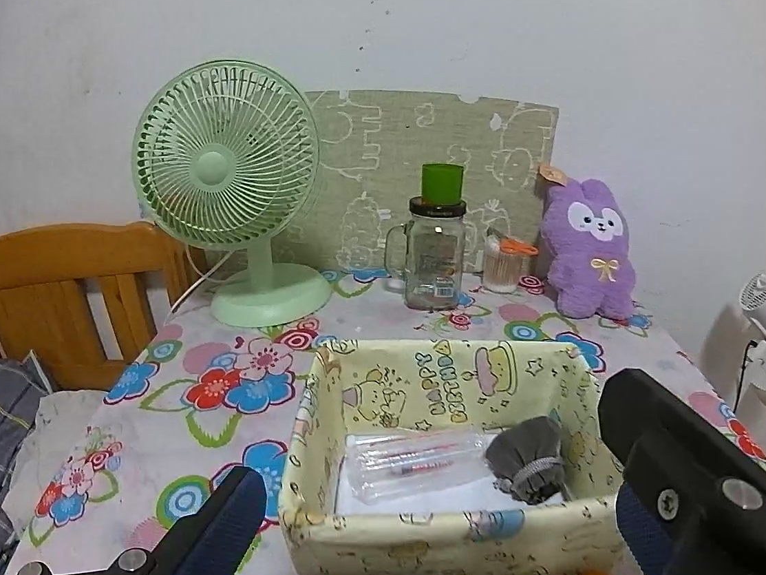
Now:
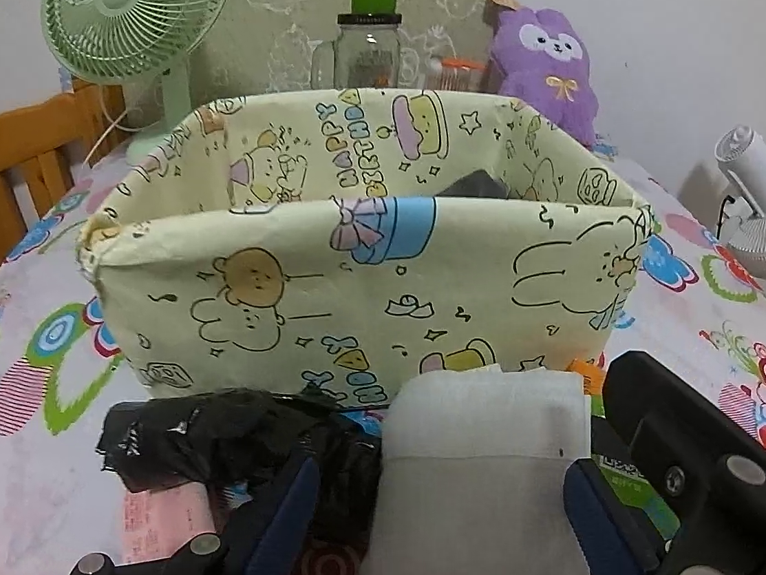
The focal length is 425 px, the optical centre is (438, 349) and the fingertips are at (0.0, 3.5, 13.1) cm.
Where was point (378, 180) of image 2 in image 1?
[460, 409]
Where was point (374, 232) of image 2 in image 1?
[487, 531]
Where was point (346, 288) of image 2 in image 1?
[464, 550]
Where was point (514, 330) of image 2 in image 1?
[561, 560]
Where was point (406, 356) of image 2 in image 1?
out of view
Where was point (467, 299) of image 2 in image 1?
[535, 551]
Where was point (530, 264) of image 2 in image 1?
[574, 534]
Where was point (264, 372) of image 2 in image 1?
out of view
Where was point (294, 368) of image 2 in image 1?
out of view
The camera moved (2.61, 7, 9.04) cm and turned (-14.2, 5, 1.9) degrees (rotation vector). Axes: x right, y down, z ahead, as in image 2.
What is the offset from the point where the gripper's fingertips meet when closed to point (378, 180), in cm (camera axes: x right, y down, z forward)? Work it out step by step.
Same point in image 1: (460, 409)
Lens distortion: too large to triangulate
Estimated depth ≈ 24.6 cm
Right of the camera ≈ -3.7 cm
Down from the camera ≈ -10.5 cm
Offset = (right, down, depth) - fingertips = (-3.7, -10.5, 24.6) - (0.0, 3.5, 13.1) = (-3.7, -14.0, 11.5) cm
If I closed now, would that point be between the fingertips? no
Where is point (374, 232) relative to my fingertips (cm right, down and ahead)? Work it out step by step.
Same point in image 1: (487, 531)
Lens distortion: too large to triangulate
Estimated depth ≈ 11.5 cm
Right of the camera ≈ -1.8 cm
Down from the camera ≈ -3.3 cm
Offset = (right, down, depth) - fingertips = (-1.8, -3.3, 11.5) - (0.0, 3.5, 13.1) = (-1.8, -6.8, -1.6) cm
If I closed now, would that point be between the fingertips? no
